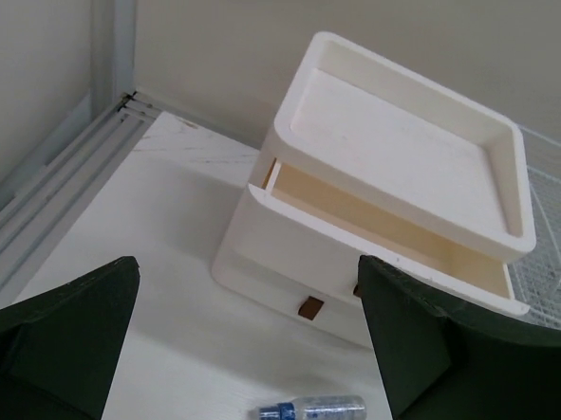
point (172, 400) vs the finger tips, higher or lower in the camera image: Lower.
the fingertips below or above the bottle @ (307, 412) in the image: Above.
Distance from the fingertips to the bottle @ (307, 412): 33.7 cm.
